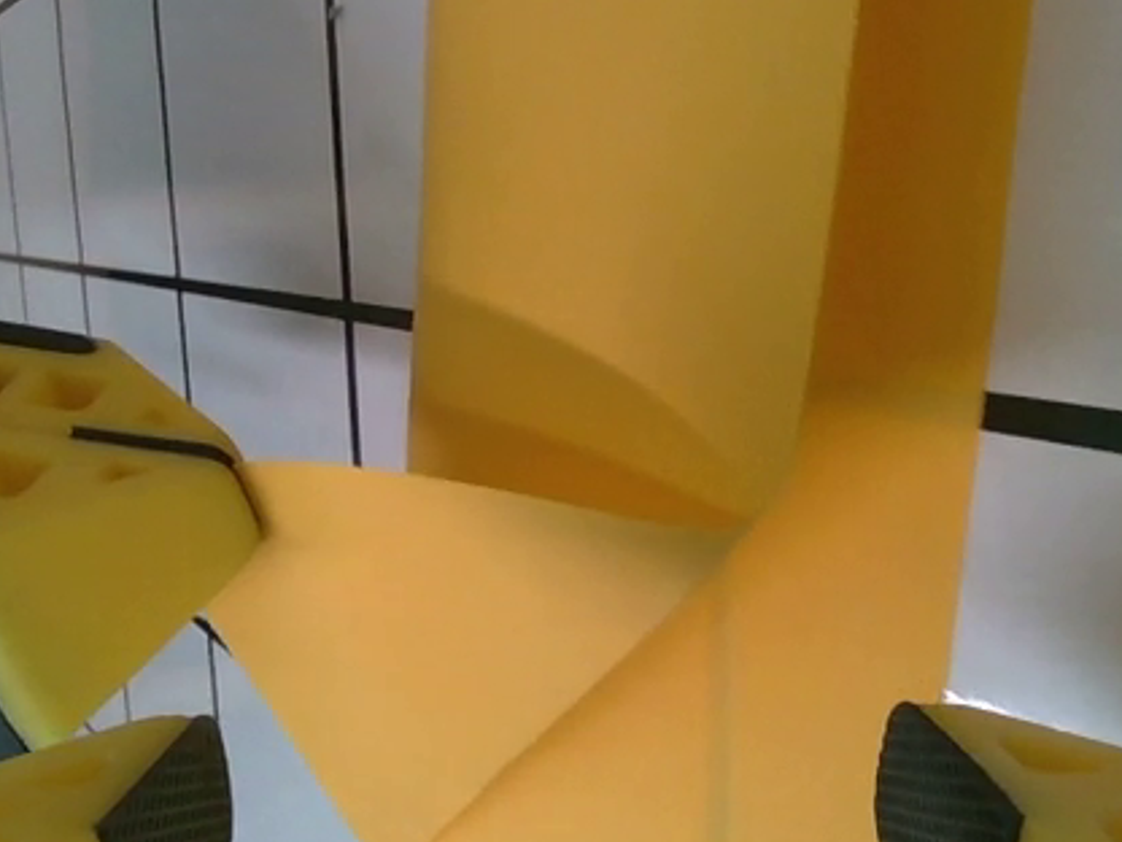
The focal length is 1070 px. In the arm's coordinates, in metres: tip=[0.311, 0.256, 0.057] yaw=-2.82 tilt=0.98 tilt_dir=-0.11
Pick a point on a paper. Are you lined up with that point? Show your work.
Paper: at (640, 122)
Spot straight below the gripper: (874, 649)
Error right in the picture ≈ -0.032 m
Error up in the picture ≈ 0.061 m
Picture right, in the arm's axes = (cos(yaw), sin(yaw)) = (cos(-2.82), sin(-2.82)) = (-0.949, -0.316)
Picture up, in the arm's axes = (-sin(yaw), cos(yaw)) = (0.316, -0.949)
Move = error right × picture right + error up × picture up = -0.032 × (-0.949, -0.316) + 0.061 × (0.316, -0.949) = (0.050, -0.048) m
Target = tip + move = (0.311, 0.256) + (0.050, -0.048) = (0.361, 0.208) m
Length of the move = √(0.050² + (-0.048)²) = 0.069 m
Lined up (within 0.02 m)? 0.069 ≥ 0.02, so no
